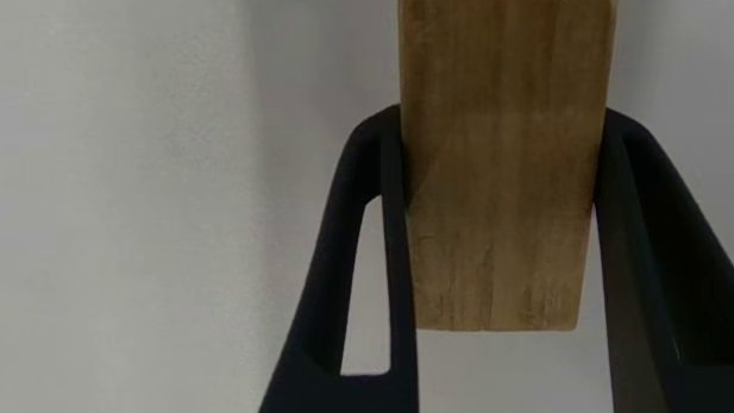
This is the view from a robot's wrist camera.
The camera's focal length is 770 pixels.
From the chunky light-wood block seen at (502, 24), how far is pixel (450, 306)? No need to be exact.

Estimated: 49 mm.

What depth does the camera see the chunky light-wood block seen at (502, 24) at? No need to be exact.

The chunky light-wood block seen at (502, 24) sits about 98 mm away.

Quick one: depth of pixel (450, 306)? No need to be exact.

Somewhere near 125 mm.

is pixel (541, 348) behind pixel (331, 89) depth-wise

Yes.

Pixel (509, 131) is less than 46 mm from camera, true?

No.

